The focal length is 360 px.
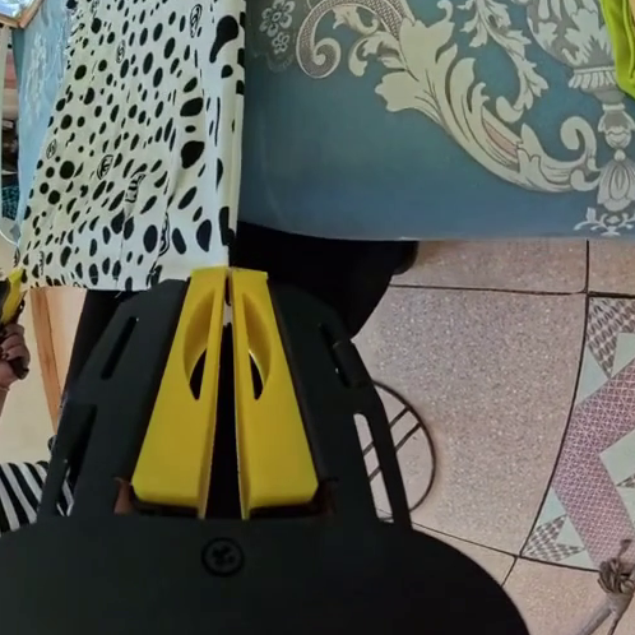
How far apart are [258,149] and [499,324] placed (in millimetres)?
619

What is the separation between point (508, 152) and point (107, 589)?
9.54 inches

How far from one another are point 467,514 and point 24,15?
6.741ft

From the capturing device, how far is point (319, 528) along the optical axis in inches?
2.14

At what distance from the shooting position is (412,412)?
34.07 inches

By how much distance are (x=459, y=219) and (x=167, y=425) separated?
22.8 cm

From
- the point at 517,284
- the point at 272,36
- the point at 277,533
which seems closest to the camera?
the point at 277,533

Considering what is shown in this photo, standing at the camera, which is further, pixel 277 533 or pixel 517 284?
pixel 517 284

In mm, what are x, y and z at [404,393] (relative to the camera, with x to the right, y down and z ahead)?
(215, 181, 868)

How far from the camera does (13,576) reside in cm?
3.2

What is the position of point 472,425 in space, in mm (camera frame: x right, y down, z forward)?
(359, 241, 782)

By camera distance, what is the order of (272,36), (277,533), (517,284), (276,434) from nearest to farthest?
(277,533), (276,434), (272,36), (517,284)

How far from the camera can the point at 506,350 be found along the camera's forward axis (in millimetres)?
709

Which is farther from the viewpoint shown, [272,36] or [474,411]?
[474,411]

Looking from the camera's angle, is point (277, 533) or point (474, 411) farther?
point (474, 411)

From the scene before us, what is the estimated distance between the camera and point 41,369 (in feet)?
9.08

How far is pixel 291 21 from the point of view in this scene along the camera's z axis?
23.8 centimetres

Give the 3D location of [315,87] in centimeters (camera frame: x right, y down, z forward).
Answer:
(0.7, -17.3, 24.1)

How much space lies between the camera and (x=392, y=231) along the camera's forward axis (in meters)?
0.28

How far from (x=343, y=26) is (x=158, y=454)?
0.29 m

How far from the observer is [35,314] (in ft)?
8.52

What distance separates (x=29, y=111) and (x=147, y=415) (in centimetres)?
125.7

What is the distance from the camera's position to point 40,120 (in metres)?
0.68
